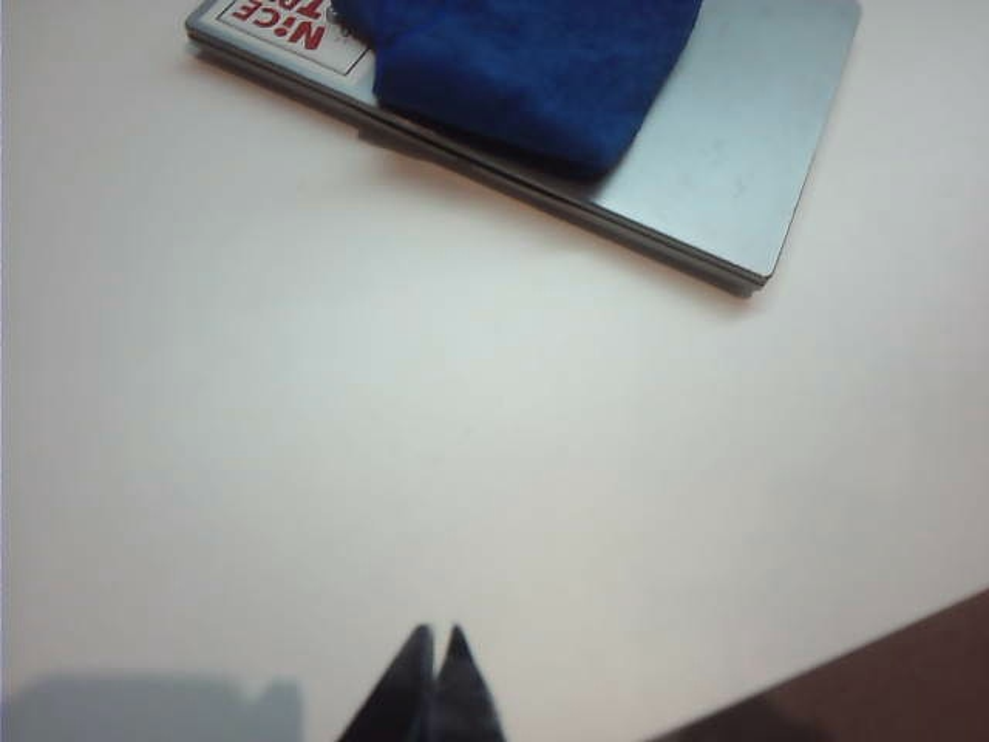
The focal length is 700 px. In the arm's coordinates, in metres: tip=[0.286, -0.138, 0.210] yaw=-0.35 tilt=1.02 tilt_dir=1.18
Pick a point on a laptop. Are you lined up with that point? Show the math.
Laptop: pixel (702, 194)
Where the gripper would land if lowered vertically: (434, 724)
Gap right in the picture ≈ 0.115 m
Gap up in the picture ≈ 0.238 m
Picture right, in the arm's axes = (cos(yaw), sin(yaw)) = (cos(-0.35), sin(-0.35)) = (0.939, -0.343)
Picture up, in the arm's axes = (-sin(yaw), cos(yaw)) = (0.343, 0.939)
Move = gap right * picture right + gap up * picture up = 0.115 * (0.939, -0.343) + 0.238 * (0.343, 0.939) = (0.190, 0.184) m
Goal = tip + move = (0.286, -0.138) + (0.190, 0.184) = (0.476, 0.046) m
Length of the move = sqrt(0.190^2 + 0.184^2) = 0.264 m
Lined up (within 0.02 m)? 0.264 >= 0.02, so no
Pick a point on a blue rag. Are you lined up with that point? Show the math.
Blue rag: pixel (558, 81)
Where the gripper would land if lowered vertically: (434, 724)
Gap right in the picture ≈ 0.039 m
Gap up in the picture ≈ 0.275 m
Picture right, in the arm's axes = (cos(yaw), sin(yaw)) = (cos(-0.35), sin(-0.35)) = (0.939, -0.343)
Picture up, in the arm's axes = (-sin(yaw), cos(yaw)) = (0.343, 0.939)
Move = gap right * picture right + gap up * picture up = 0.039 * (0.939, -0.343) + 0.275 * (0.343, 0.939) = (0.131, 0.245) m
Goal = tip + move = (0.286, -0.138) + (0.131, 0.245) = (0.417, 0.107) m
Length of the move = sqrt(0.131^2 + 0.245^2) = 0.278 m
Lined up (within 0.02 m)? 0.278 >= 0.02, so no
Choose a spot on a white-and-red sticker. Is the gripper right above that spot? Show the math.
White-and-red sticker: pixel (300, 27)
Where the gripper would land if lowered vertically: (434, 724)
Gap right in the picture ≈ -0.093 m
Gap up in the picture ≈ 0.319 m
Picture right, in the arm's axes = (cos(yaw), sin(yaw)) = (cos(-0.35), sin(-0.35)) = (0.939, -0.343)
Picture up, in the arm's axes = (-sin(yaw), cos(yaw)) = (0.343, 0.939)
Move = gap right * picture right + gap up * picture up = -0.093 * (0.939, -0.343) + 0.319 * (0.343, 0.939) = (0.022, 0.331) m
Goal = tip + move = (0.286, -0.138) + (0.022, 0.331) = (0.308, 0.193) m
Length of the move = sqrt(0.022^2 + 0.331^2) = 0.332 m
Lined up (within 0.02 m)? 0.332 >= 0.02, so no
